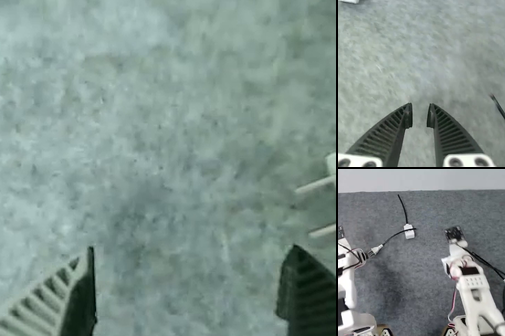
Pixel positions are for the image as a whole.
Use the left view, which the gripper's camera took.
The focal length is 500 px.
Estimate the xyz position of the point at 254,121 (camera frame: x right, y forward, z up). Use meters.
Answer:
(0.025, 0.146, 0.014)

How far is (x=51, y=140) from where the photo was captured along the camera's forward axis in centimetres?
14.0

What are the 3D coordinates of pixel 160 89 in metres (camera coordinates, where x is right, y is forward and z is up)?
(-0.002, 0.144, 0.023)

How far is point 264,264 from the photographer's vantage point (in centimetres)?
14.5

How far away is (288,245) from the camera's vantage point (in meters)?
0.146

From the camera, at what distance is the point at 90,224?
14.0 cm

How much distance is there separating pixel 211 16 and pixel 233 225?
0.199ft

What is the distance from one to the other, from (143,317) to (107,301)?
0.011m

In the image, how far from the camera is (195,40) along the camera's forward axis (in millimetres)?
145

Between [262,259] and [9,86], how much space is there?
0.087 m

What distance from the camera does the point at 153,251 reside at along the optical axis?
0.464 ft

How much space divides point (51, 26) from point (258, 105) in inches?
2.50

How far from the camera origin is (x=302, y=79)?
149 mm

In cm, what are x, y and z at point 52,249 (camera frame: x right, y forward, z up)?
(-3.2, 13.9, -2.3)

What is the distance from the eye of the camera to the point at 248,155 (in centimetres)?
14.6

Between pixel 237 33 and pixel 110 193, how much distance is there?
0.059m

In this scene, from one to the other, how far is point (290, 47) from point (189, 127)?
3.8 centimetres

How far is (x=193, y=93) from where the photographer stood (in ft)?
0.475
